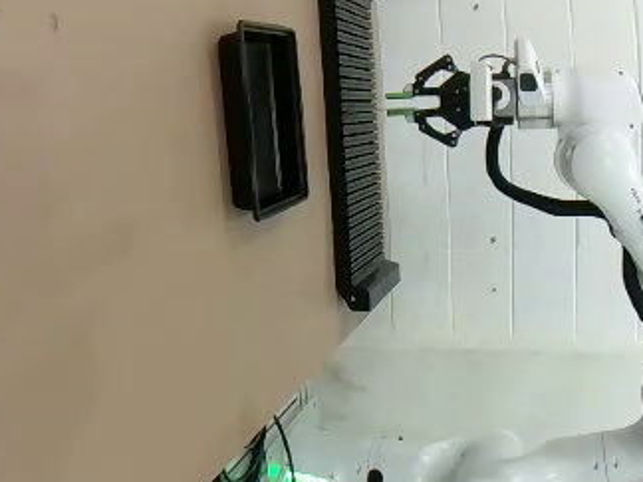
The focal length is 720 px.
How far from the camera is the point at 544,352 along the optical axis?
206.8 cm

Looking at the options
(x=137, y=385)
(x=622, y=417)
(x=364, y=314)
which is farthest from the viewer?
(x=622, y=417)

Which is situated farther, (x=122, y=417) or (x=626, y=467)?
(x=626, y=467)

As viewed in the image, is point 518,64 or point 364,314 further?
point 364,314

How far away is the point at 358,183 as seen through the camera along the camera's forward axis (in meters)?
1.00

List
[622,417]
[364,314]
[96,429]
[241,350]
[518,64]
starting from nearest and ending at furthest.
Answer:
[96,429], [241,350], [518,64], [364,314], [622,417]

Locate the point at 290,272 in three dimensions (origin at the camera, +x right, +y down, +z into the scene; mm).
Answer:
(-35, 36, 822)

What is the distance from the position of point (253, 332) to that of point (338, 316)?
0.27 metres

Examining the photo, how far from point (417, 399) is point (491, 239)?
0.56 m

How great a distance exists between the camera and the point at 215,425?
25.30 inches

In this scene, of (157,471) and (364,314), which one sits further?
(364,314)

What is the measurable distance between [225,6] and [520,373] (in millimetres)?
1715

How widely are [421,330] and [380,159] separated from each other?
1.19 metres

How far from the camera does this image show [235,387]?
2.249 ft

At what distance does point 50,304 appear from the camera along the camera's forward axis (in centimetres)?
43.6

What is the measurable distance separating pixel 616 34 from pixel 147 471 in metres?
1.82

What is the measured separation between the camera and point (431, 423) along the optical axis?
87.36 inches

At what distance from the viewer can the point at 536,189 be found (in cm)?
202.3

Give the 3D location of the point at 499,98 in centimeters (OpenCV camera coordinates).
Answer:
(23.3, -19.3, 92.2)

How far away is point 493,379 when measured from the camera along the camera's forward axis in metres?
2.14

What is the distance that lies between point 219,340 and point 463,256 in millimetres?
1581

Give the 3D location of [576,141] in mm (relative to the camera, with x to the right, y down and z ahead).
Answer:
(342, -140, 927)

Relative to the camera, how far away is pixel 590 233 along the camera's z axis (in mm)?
1989
